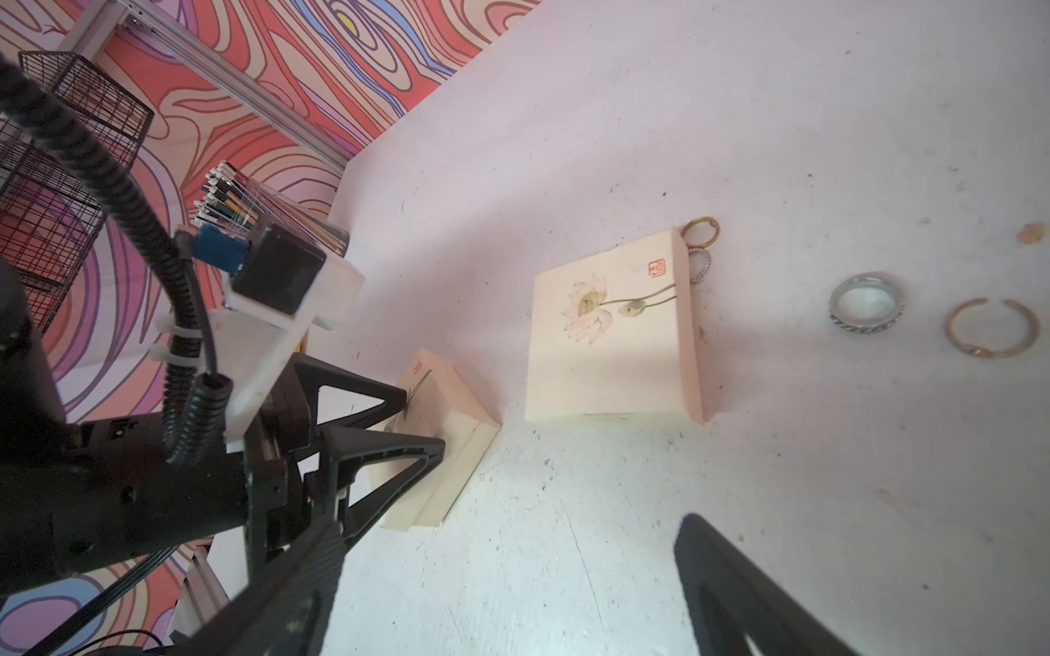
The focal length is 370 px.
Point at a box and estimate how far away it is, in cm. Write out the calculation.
Position in the image: (610, 347)
Edges: (599, 253), (614, 423)
Size in the image = √((614 − 599)² + (423 − 253)²) = 171 px
True size ≈ 9.2 cm
Depth = focal length × true size ÷ size in the image = 370 × 9.2 ÷ 171 = 19.9 cm
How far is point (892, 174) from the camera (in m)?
0.172
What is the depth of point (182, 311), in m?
0.137
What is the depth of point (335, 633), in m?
0.304
